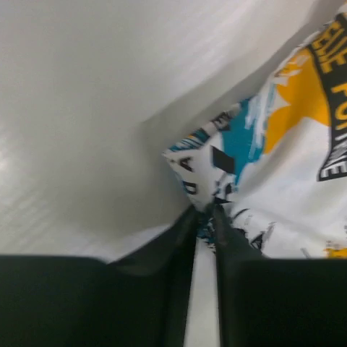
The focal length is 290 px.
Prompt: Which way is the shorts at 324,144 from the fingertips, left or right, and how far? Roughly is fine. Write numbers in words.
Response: Two inches right

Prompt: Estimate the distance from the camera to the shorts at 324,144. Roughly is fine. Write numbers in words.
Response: Five inches

